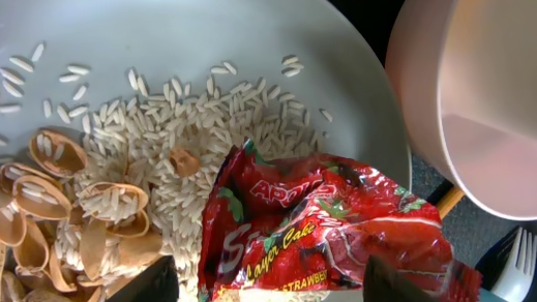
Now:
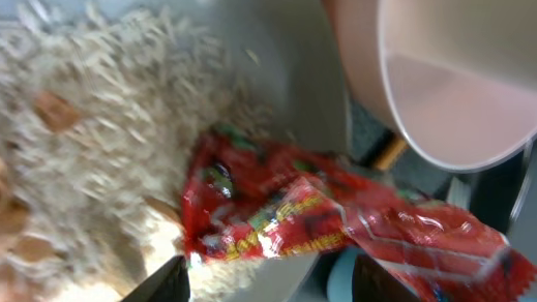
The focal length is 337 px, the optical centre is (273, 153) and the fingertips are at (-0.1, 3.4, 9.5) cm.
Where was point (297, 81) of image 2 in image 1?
[364, 135]
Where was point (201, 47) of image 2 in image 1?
[288, 110]
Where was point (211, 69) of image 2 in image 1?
[295, 128]
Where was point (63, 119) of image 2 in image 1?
[188, 167]
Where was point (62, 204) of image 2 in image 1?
[183, 231]
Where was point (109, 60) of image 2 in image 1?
[220, 122]
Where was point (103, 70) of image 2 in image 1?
[216, 130]
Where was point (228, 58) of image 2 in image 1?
[307, 119]
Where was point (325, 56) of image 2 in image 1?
[389, 116]
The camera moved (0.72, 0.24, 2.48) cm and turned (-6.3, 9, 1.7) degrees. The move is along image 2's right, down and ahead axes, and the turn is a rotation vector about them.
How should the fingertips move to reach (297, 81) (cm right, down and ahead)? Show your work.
In image 1: (364, 135)
Lens distortion: small
With the camera's turn undone = (364, 135) rotated by (6.3, -9, -1.7) degrees = (309, 97)
Parallax in y = 97 - 81 = 16 px
Pixels from centre = 97 - 153 = -56 px
Depth = (focal length · move down - pixels from centre · move ahead) / parallax = (337 · 0.24 - (-56) · 2.48) / 16 = (80.88 - (-138.88)) / 16 = 219.76 / 16 = 13.7 cm
Right of the camera = (x - centre x) · depth / focal length = (297 - 273) · 13.7 / 337 = 1.0 cm
Down from the camera = (y - centre y) · depth / focal length = (81 - 153) · 13.7 / 337 = -2.9 cm
Offset = (right, down, depth) - fingertips = (1.0, -2.9, 13.7) - (-0.1, 3.4, 9.5) = (1.1, -6.3, 4.2) cm
Would closing now pinch that exact spot? no
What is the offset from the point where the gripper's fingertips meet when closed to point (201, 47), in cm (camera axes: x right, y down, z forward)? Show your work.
In image 1: (288, 110)
Lens distortion: small
With the camera's turn undone = (288, 110) rotated by (6.3, -9, -1.7) degrees = (233, 72)
Parallax in x = 233 - 201 = 32 px
Pixels from centre = 233 - 273 = -40 px
Depth = (focal length · move right - pixels from centre · move ahead) / parallax = (337 · 0.72 - (-40) · 2.48) / 32 = (242.64 - (-99.2)) / 32 = 341.84 / 32 = 10.7 cm
Right of the camera = (x - centre x) · depth / focal length = (201 - 273) · 10.7 / 337 = -2.3 cm
Down from the camera = (y - centre y) · depth / focal length = (47 - 153) · 10.7 / 337 = -3.4 cm
Offset = (right, down, depth) - fingertips = (-2.3, -3.4, 10.7) - (-0.1, 3.4, 9.5) = (-2.2, -6.8, 1.2) cm
Would closing now pinch that exact spot? no
